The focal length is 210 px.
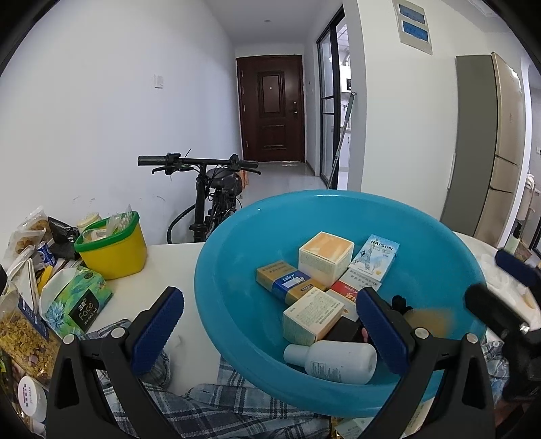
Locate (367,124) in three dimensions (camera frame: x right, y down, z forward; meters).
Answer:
(0.649, -0.693, 1.164)

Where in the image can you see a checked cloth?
(209, 412)

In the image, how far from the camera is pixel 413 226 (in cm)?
27.8

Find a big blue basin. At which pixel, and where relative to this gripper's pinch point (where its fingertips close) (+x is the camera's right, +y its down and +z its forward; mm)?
[236, 270], offset (-41, 17, 117)

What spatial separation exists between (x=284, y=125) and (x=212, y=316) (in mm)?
3989

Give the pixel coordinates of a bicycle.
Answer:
(212, 189)

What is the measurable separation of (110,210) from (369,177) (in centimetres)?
154.3

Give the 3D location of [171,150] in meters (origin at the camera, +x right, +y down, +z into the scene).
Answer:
(-0.621, -0.485, 1.138)

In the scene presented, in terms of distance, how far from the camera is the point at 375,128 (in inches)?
46.10

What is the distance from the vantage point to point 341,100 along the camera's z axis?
1985 mm

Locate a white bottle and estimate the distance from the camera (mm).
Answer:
[331,361], 141 mm

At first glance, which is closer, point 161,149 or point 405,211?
point 405,211

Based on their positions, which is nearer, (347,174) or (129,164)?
(129,164)

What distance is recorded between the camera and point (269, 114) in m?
3.48

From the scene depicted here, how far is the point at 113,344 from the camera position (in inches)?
2.02

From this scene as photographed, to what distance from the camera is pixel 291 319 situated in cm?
18.8

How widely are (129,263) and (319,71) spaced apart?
3.19 metres

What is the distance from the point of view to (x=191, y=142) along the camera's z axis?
1.44 m

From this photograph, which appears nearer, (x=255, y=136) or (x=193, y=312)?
(x=193, y=312)

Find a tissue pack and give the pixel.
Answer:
(79, 304)

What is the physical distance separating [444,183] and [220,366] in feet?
6.61

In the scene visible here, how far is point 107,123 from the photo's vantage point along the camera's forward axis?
0.55 metres
